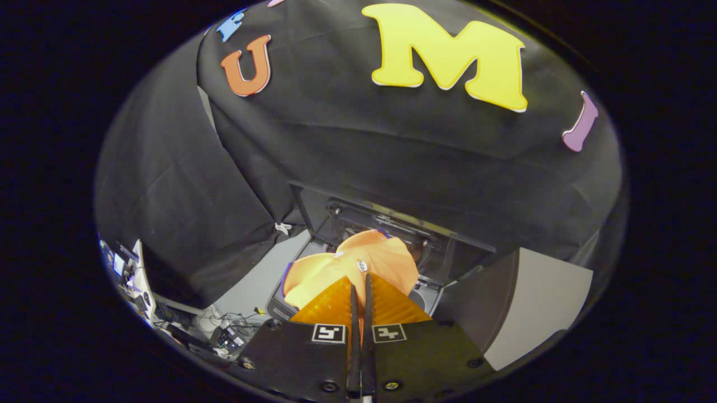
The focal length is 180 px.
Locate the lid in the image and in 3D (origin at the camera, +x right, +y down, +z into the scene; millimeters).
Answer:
[386,221], at (33, 30, 258)

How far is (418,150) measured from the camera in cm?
48.3

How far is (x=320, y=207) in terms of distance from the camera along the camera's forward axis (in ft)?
1.058

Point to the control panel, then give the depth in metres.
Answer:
[277,308], 0.328 metres

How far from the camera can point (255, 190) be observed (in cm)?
102.4

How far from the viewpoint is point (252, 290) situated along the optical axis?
93.6 cm

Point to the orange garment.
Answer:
[358, 260]

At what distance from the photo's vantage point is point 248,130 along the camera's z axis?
0.665 m

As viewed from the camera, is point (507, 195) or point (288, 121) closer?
point (507, 195)

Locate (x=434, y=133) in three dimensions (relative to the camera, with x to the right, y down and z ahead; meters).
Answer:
(0.188, -0.212, 0.417)

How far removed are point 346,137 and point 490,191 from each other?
0.508 m

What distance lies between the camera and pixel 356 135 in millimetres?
522

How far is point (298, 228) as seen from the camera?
1324 mm

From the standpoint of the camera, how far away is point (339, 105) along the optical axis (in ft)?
1.483

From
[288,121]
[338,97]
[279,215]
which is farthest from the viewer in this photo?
[279,215]

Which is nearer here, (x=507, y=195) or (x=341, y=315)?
(x=341, y=315)

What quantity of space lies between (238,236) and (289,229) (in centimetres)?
41.9

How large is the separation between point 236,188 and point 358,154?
836mm

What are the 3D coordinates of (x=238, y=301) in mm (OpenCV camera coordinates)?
(-898, 811, 849)

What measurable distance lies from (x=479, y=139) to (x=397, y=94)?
0.812 feet

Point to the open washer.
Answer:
(431, 263)
